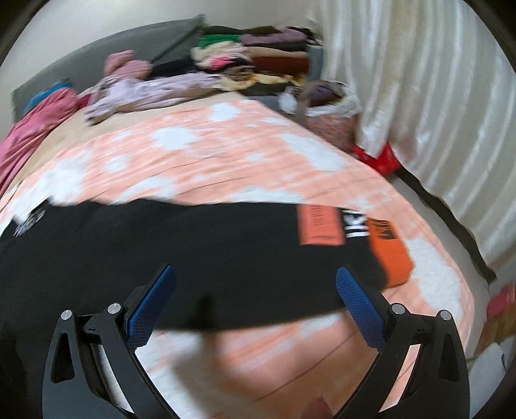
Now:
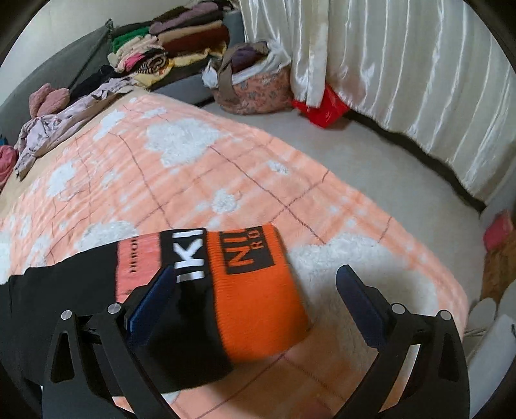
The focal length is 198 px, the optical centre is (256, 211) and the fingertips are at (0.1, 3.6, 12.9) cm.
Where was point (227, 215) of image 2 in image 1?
[367, 211]
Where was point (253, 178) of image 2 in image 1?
[375, 196]
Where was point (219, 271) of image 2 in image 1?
[374, 235]
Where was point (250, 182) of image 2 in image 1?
[374, 197]
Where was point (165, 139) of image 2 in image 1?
[303, 148]
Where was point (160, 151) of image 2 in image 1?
[304, 155]
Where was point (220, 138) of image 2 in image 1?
[348, 164]
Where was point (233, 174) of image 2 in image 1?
[364, 189]
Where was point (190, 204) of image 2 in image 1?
[345, 198]
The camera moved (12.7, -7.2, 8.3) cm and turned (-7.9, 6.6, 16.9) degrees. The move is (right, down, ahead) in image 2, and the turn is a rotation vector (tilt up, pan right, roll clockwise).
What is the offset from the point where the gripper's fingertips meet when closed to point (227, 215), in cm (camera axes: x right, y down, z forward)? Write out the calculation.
Same point in image 1: (367, 211)
Lens distortion: too large to triangulate
Depth ≈ 15.0 cm
Right of the camera = (x − centre x) × depth ÷ focal length = (227 − 256) × 15.0 ÷ 198 = -2.2 cm
Down from the camera = (y − centre y) × depth ÷ focal length = (215 − 211) × 15.0 ÷ 198 = 0.3 cm
From the fingertips = (right, down, depth) − fingertips = (-2.2, 0.3, 15.0) − (0.1, 3.6, 12.9) = (-2.3, -3.3, 2.1) cm
Between the fingers? no
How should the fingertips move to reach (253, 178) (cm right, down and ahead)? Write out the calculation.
Same point in image 1: (375, 196)
Lens distortion: too large to triangulate
Depth ≈ 17.1 cm
Right of the camera = (x − centre x) × depth ÷ focal length = (253 − 256) × 17.1 ÷ 198 = -0.3 cm
Down from the camera = (y − centre y) × depth ÷ focal length = (178 − 211) × 17.1 ÷ 198 = -2.9 cm
From the fingertips = (right, down, depth) − fingertips = (-0.3, -2.9, 17.1) − (0.1, 3.6, 12.9) = (-0.4, -6.5, 4.2) cm
Between the fingers? no
